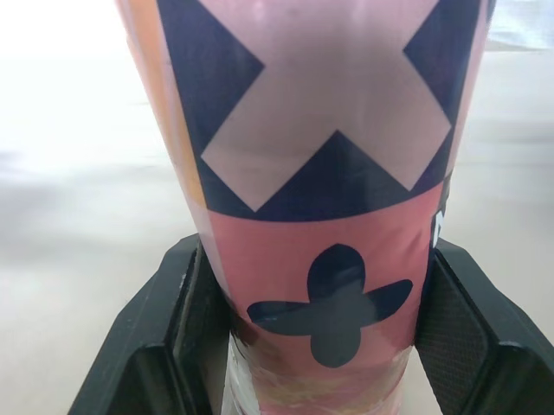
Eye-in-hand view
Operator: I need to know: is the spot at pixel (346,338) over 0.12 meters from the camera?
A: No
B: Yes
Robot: A: No
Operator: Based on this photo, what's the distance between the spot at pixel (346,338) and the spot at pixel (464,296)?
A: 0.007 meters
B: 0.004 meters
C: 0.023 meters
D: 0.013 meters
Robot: C: 0.023 meters
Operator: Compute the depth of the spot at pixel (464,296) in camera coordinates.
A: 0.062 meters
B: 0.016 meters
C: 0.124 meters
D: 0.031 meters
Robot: A: 0.062 meters
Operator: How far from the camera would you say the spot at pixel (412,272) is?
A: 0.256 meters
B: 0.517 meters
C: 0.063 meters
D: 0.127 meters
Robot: C: 0.063 meters
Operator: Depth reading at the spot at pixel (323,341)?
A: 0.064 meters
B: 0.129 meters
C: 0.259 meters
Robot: A: 0.064 meters
